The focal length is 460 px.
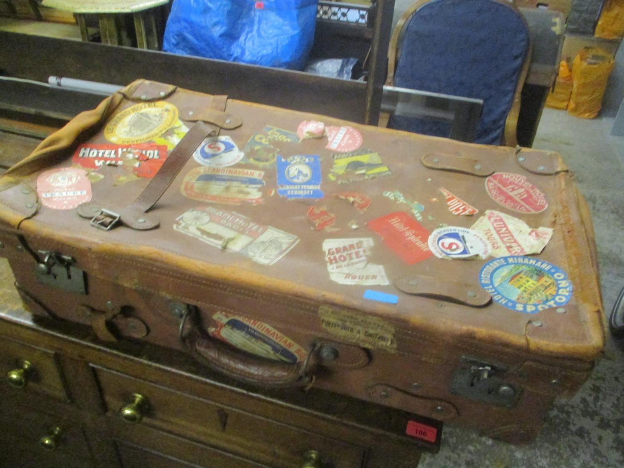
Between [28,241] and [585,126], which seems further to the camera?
[585,126]

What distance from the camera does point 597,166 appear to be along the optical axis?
2.41 meters

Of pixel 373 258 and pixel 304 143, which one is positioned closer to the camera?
pixel 373 258

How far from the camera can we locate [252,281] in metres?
0.64

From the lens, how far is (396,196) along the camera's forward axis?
2.63 ft

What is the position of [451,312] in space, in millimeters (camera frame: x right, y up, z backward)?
(185, -103, -611)

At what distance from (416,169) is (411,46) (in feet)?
3.51

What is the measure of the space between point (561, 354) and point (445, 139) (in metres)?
0.49

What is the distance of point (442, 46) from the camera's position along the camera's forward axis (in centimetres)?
171

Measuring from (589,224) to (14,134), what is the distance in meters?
1.39

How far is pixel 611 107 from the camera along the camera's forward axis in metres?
2.94

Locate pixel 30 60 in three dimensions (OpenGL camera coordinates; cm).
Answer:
(-86, 53, -142)

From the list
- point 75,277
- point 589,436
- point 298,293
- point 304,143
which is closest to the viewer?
point 298,293

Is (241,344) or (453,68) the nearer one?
(241,344)

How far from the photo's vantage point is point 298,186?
816mm

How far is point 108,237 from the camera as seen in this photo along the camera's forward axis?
69 cm

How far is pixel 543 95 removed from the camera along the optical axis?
1732 mm

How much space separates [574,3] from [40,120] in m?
2.92

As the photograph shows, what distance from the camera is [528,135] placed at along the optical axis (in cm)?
186

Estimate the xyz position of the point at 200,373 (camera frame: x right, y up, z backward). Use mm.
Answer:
(-195, -244, -811)

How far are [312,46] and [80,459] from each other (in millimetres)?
1412

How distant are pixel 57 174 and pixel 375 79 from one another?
70 centimetres

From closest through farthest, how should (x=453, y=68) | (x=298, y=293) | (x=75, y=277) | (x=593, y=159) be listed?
1. (x=298, y=293)
2. (x=75, y=277)
3. (x=453, y=68)
4. (x=593, y=159)
